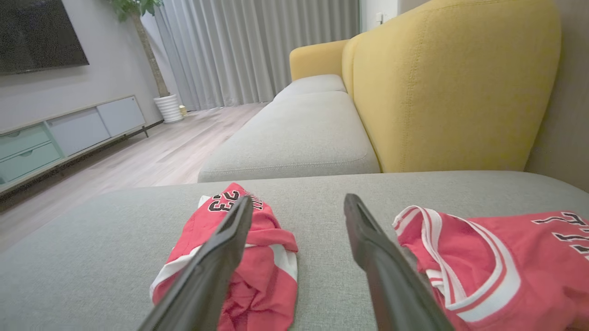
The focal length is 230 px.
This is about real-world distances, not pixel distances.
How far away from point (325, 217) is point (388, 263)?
10.55 inches

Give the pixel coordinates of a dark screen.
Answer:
(41, 32)

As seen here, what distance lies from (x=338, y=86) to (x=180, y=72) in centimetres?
315.5

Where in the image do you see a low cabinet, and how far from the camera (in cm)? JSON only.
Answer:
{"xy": [69, 134], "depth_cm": 188.9}

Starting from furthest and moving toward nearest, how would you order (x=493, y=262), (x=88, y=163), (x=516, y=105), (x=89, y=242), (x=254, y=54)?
1. (x=254, y=54)
2. (x=88, y=163)
3. (x=516, y=105)
4. (x=89, y=242)
5. (x=493, y=262)

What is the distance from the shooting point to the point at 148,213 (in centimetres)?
43.2

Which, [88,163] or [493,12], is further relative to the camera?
[88,163]

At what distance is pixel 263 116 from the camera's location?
1078mm

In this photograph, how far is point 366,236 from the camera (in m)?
0.083

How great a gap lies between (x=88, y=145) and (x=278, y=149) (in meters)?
2.326

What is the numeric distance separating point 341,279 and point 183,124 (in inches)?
134.11

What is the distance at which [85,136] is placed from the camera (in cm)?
202.2

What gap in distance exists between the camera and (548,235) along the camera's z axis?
0.212 m

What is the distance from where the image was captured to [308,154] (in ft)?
2.154

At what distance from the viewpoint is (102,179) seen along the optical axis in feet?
5.707

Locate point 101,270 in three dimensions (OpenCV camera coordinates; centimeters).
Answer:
(-27.6, 12.4, 31.5)

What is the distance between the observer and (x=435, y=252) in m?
0.226

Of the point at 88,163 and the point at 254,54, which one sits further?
the point at 254,54

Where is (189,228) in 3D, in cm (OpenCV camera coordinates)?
(-12.3, 5.2, 26.4)
